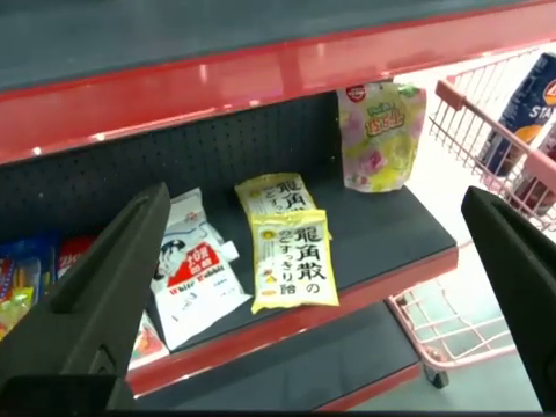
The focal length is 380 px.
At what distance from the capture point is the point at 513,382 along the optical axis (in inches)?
38.44

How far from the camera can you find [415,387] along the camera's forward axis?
0.964 m

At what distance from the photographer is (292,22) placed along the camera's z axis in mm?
286

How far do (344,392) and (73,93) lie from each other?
83.9 cm

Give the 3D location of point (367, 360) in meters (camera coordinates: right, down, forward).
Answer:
(0.216, 0.370, 0.904)

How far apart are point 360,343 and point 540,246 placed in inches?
35.71

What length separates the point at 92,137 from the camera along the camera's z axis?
25.3 cm

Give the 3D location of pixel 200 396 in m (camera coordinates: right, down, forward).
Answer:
(-0.176, 0.429, 0.855)

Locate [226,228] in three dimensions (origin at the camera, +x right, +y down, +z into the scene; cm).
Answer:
(-9.2, 3.7, 67.8)

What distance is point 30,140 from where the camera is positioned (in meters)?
0.246

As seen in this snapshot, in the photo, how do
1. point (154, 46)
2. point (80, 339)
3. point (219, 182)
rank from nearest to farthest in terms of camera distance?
1. point (80, 339)
2. point (154, 46)
3. point (219, 182)

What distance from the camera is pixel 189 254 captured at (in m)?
0.591

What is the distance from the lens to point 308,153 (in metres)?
0.762

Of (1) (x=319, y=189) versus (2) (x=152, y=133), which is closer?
(2) (x=152, y=133)

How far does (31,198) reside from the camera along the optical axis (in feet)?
1.986

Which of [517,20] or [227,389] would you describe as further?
[227,389]

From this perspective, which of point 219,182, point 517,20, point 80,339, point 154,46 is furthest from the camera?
point 219,182

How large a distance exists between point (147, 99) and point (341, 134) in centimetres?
49.2

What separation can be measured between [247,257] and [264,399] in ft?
1.355

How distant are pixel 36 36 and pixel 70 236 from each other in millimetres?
463

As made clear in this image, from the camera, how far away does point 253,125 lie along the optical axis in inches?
26.48

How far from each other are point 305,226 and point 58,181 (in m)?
0.402

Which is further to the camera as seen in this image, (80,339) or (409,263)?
(409,263)
